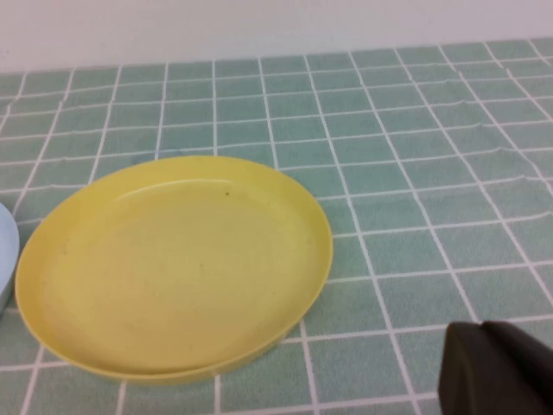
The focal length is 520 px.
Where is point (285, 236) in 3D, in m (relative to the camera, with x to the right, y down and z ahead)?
(0.010, 0.015, 0.351)

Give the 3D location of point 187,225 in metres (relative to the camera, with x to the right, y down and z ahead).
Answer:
(-0.057, 0.007, 0.363)

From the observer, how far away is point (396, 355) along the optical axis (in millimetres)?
280

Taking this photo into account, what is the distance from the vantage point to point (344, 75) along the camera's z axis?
536 mm

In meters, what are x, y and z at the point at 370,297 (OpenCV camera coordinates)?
(0.060, 0.049, 0.312)

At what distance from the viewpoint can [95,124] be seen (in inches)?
18.77

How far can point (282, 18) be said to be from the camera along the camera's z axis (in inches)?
21.39

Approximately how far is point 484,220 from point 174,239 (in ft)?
0.697

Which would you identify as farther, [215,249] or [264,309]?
[215,249]

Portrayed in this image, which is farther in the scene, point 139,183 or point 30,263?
point 139,183

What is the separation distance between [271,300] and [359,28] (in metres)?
0.365

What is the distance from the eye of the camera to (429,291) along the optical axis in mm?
314

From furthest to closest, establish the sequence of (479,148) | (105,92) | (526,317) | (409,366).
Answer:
(105,92) > (479,148) > (526,317) > (409,366)

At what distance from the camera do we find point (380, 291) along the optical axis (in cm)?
31.5

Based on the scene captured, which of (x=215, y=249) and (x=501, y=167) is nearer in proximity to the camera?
(x=215, y=249)

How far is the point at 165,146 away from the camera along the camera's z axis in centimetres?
44.7

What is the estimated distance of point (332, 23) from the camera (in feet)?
1.810

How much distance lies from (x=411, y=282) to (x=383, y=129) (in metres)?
0.180

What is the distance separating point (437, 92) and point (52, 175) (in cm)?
35.4

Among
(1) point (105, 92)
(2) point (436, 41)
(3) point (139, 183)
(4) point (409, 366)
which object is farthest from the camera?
(2) point (436, 41)

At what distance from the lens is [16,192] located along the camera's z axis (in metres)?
0.404

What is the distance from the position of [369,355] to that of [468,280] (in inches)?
3.37

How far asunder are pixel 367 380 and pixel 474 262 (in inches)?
4.50
